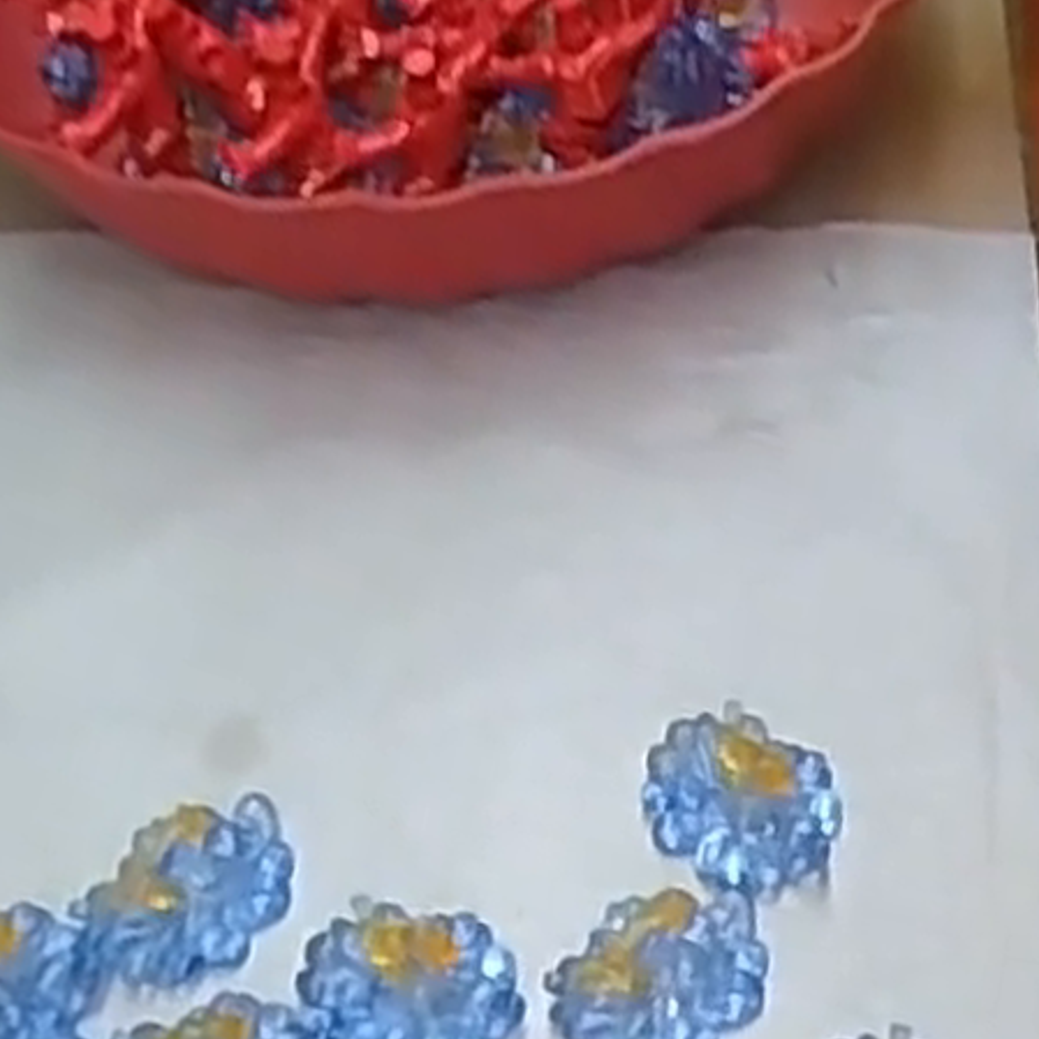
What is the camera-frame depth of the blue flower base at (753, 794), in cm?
31.8
